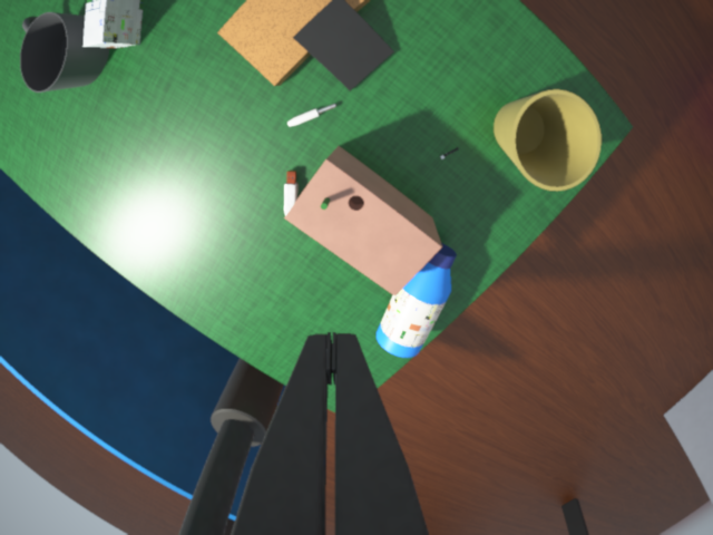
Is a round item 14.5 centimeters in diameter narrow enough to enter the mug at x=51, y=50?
No
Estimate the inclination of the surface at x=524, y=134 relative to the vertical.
~90°
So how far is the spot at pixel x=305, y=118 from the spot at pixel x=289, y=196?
~7.6 centimeters
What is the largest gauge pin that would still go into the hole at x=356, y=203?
~1.2 centimeters
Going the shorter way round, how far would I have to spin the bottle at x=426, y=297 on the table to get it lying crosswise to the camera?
~72°
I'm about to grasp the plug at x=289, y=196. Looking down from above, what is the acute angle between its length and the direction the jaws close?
~83°
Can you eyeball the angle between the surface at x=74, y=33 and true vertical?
~0°
